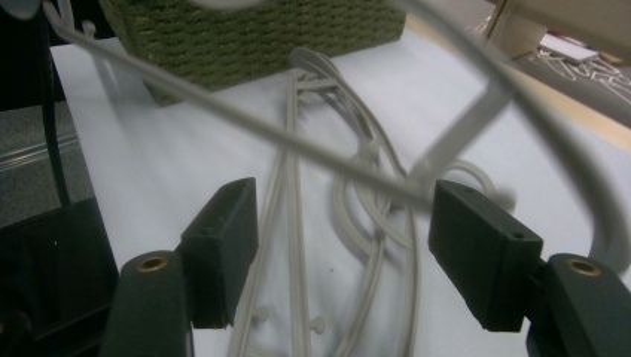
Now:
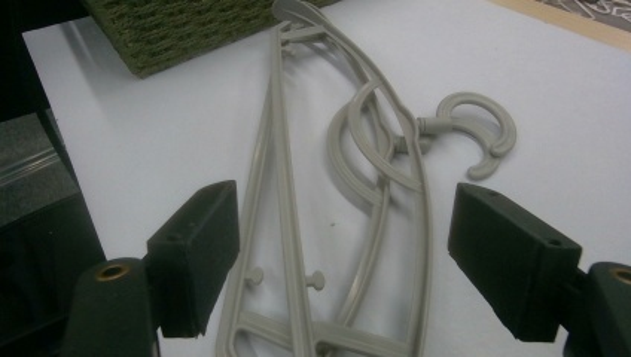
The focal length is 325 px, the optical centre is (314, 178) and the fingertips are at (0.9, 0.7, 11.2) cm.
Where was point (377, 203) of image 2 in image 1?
[373, 254]
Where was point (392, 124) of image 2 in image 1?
[390, 181]
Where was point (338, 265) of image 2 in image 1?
[335, 310]
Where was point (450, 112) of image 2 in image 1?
[443, 175]
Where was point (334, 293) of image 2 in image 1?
[330, 337]
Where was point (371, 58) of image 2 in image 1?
[375, 115]
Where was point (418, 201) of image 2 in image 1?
[409, 257]
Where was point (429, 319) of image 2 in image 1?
out of view
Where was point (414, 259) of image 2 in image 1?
[402, 310]
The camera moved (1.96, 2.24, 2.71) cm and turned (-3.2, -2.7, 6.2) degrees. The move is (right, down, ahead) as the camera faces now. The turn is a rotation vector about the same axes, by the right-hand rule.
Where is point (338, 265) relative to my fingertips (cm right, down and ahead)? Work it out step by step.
Same point in image 1: (335, 310)
Lens distortion: small
Without the rotation = (335, 310) rotated by (3.2, 2.7, -6.2) degrees = (363, 286)
Disparity in x = 363 − 338 = 25 px
Pixels from centre = 363 − 314 = 49 px
Depth = (focal length × move right − pixels from centre × move ahead) / disparity = (325 × 1.96 − 49 × 2.71) / 25 = (637 − 132.79) / 25 = 504.21 / 25 = 20.2 cm
Right of the camera = (x − centre x) × depth / focal length = (338 − 314) × 20.2 / 325 = 1.5 cm
Down from the camera = (y − centre y) × depth / focal length = (265 − 178) × 20.2 / 325 = 5.4 cm
From the fingertips = (right, down, depth) − fingertips = (1.5, 5.4, 20.2) − (0.9, 0.7, 11.2) = (0.6, 4.7, 9.0) cm
Would the fingertips close on that exact spot? no
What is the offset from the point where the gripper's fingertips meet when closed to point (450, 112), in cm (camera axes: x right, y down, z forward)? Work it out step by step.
Same point in image 1: (443, 175)
Lens distortion: small
Without the rotation = (443, 175) rotated by (3.2, 2.7, -6.2) degrees = (459, 142)
Disparity in y = 142 − 112 = 30 px
Pixels from centre = 142 − 178 = -36 px
Depth = (focal length × move down − pixels from centre × move ahead) / disparity = (325 × 2.24 − (-36) × 2.71) / 30 = (728 − (-97.56)) / 30 = 825.56 / 30 = 27.5 cm
Right of the camera = (x − centre x) × depth / focal length = (450 − 314) × 27.5 / 325 = 11.5 cm
Down from the camera = (y − centre y) × depth / focal length = (112 − 178) × 27.5 / 325 = -5.6 cm
From the fingertips = (right, down, depth) − fingertips = (11.5, -5.6, 27.5) − (0.9, 0.7, 11.2) = (10.6, -6.3, 16.3) cm
Would the fingertips close on that exact spot? no
